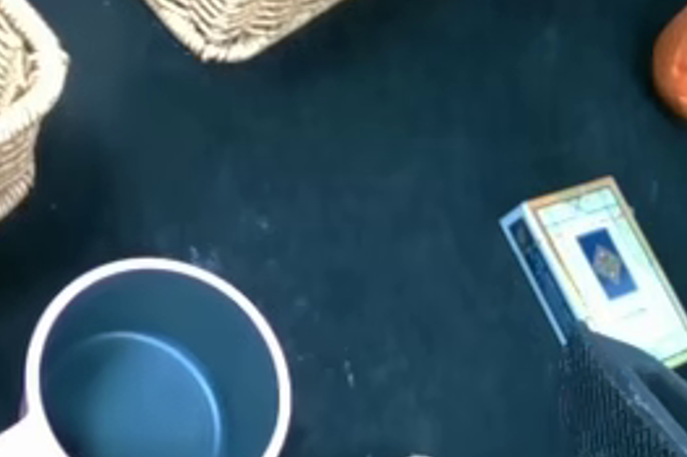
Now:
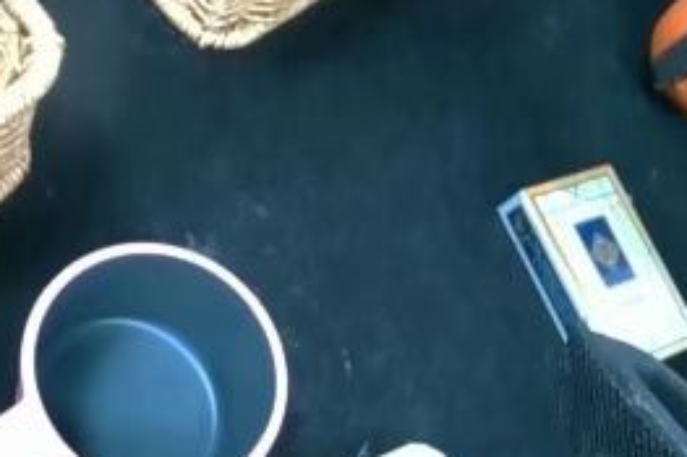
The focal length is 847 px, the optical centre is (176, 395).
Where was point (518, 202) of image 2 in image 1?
[520, 214]
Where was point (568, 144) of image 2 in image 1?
[569, 157]
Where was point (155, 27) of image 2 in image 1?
[158, 41]
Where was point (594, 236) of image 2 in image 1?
[596, 248]
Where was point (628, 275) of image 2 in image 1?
[630, 287]
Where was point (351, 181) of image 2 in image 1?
[354, 194]
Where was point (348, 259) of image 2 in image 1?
[351, 272]
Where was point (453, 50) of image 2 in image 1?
[455, 63]
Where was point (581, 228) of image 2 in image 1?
[582, 240]
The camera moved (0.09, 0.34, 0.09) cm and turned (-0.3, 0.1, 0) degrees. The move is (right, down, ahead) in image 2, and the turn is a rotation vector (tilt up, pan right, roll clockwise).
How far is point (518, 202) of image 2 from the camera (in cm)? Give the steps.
Match in image 1: (520, 214)
Lens distortion: small
With the camera's turn undone = (520, 214) rotated by (0.3, -0.1, 0) degrees = (519, 209)
Disparity in y = 209 − 202 = 7 px, too small to triangulate
Estimated depth ≈ 38.6 cm
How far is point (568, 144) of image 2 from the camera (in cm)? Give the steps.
Match in image 1: (569, 157)
Lens distortion: small
With the camera's turn undone = (569, 157) rotated by (0.3, -0.1, 0) degrees = (568, 152)
Disparity in y = 152 − 144 = 8 px, too small to triangulate
Estimated depth ≈ 42.4 cm
